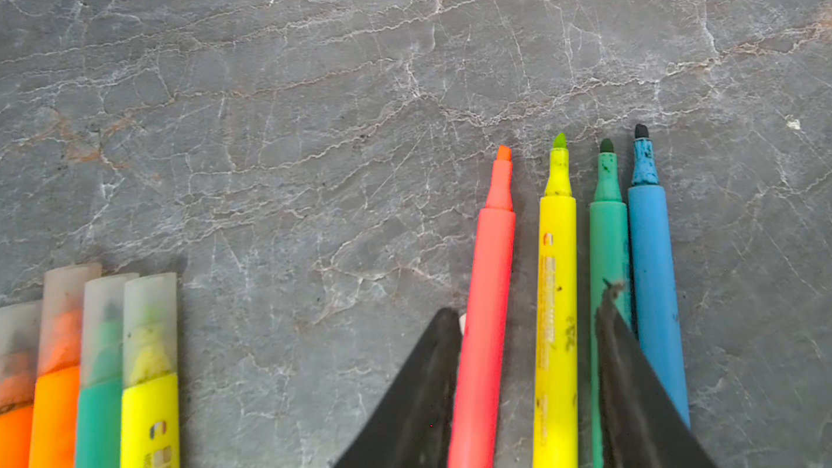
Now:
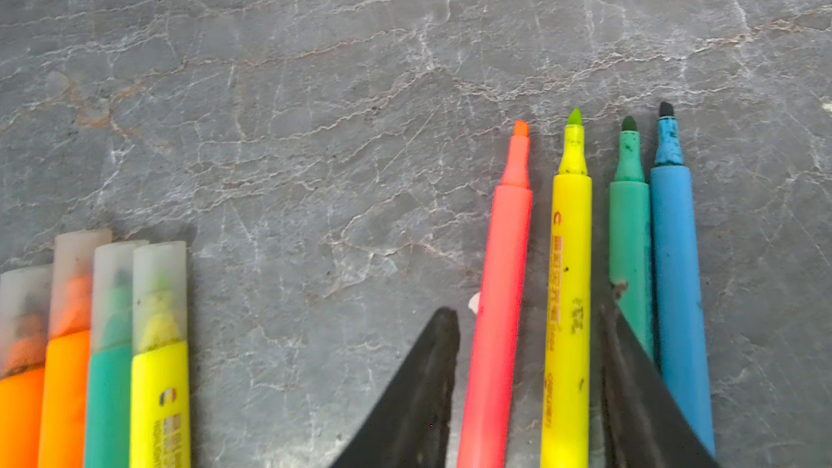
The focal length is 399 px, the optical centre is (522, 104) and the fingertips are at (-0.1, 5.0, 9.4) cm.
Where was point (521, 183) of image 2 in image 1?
[504, 205]
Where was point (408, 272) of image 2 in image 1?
[397, 296]
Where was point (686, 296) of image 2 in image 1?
[663, 311]
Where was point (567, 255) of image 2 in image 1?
[559, 274]
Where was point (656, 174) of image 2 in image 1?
[633, 193]
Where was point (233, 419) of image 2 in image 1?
[224, 450]
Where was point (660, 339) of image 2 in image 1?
[641, 353]
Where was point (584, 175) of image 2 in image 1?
[570, 196]
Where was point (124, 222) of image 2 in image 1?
[114, 255]
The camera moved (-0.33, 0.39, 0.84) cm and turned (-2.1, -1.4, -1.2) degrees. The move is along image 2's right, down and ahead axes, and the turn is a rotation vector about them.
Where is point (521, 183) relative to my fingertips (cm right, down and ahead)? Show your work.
In image 1: (504, 205)
Lens distortion: small
Without the rotation = (504, 205) rotated by (2.1, 1.4, 1.2) degrees = (512, 189)
Parallax in x = 512 - 521 = -9 px, too small to triangulate
Depth: about 15.4 cm
Right of the camera: about 0.0 cm
Down from the camera: about 2.9 cm
Offset = (right, down, depth) - fingertips = (0.0, 2.9, 15.4) - (-0.1, 5.0, 9.4) = (0.1, -2.1, 6.0) cm
Between the fingers? no
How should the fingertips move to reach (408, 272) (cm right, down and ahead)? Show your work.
In image 1: (397, 296)
Lens distortion: small
Without the rotation = (397, 296) rotated by (2.1, 1.4, 1.2) degrees = (406, 274)
Parallax in x = 406 - 408 = -2 px, too small to triangulate
Depth: about 15.7 cm
Right of the camera: about -4.5 cm
Down from the camera: about 6.2 cm
Offset = (right, down, depth) - fingertips = (-4.5, 6.2, 15.7) - (-0.1, 5.0, 9.4) = (-4.4, 1.2, 6.3) cm
Between the fingers? no
